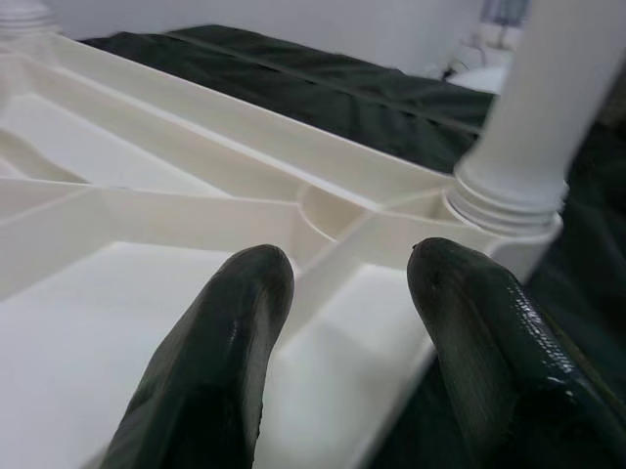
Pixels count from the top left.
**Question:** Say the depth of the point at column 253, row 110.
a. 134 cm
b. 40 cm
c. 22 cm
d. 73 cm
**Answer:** c

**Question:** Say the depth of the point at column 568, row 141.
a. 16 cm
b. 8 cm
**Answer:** a

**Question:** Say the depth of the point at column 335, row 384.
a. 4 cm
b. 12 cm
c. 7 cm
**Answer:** b

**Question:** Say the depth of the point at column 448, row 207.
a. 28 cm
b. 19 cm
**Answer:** b

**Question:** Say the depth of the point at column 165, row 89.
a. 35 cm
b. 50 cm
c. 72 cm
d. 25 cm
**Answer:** d

